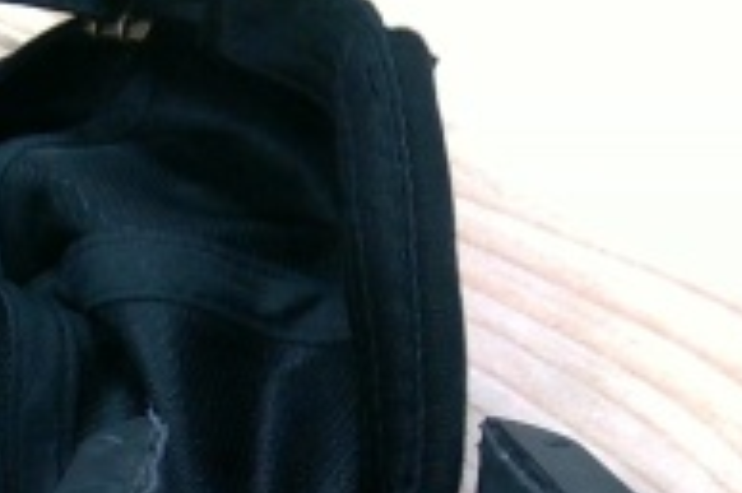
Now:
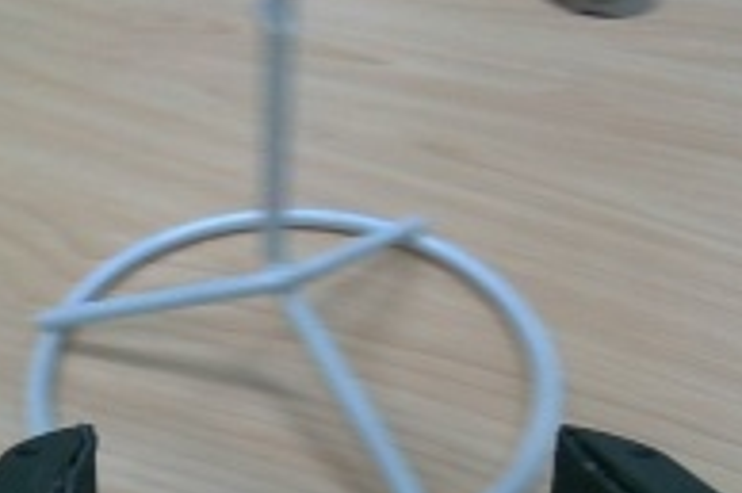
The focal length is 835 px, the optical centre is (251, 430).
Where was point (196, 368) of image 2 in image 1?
out of view
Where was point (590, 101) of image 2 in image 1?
out of view
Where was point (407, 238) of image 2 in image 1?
out of view
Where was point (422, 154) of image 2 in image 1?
out of view
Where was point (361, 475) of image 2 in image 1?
out of view
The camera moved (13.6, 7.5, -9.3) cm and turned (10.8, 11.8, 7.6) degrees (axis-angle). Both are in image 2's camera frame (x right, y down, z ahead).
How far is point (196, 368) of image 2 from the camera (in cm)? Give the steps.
Match in image 1: out of view, so can't triangulate
Depth by eye: about 22.4 cm
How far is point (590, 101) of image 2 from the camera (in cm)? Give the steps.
Match in image 1: out of view, so can't triangulate
Depth by eye: about 30.9 cm
